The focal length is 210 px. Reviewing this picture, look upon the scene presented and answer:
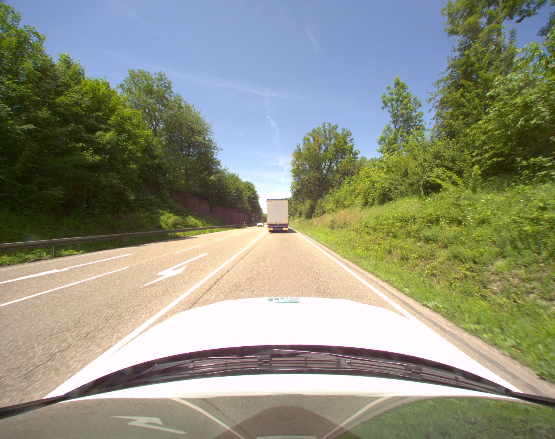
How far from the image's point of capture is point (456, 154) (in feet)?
30.1

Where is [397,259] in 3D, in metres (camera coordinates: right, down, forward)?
(4.03, 1.42, 7.20)

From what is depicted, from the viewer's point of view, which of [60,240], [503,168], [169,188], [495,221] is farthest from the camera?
[169,188]

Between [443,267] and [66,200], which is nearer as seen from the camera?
[443,267]

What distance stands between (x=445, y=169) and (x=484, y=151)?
127cm

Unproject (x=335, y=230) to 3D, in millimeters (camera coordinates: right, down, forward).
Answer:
(4744, 1035, 18330)

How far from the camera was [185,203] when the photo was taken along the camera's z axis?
1314 inches

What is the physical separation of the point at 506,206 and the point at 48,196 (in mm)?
19676

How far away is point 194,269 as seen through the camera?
6.56 meters

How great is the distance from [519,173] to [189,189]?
3410 cm

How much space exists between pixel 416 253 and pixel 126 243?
52.3 feet

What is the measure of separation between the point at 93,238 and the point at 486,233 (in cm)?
1650

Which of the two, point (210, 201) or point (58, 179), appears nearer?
point (58, 179)

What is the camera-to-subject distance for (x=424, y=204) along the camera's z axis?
920 cm

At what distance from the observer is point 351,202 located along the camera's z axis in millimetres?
19251

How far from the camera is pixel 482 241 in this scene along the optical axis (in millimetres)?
4853

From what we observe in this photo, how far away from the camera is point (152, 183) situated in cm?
2677

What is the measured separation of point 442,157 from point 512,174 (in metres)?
3.23

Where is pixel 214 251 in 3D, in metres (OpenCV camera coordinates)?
(-3.36, 1.62, 10.44)

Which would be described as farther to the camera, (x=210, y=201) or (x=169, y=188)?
(x=210, y=201)

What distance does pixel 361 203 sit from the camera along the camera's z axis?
17.5 metres

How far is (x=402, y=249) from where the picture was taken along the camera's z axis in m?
6.97

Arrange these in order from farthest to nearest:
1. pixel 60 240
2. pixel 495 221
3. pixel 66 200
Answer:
pixel 66 200, pixel 60 240, pixel 495 221
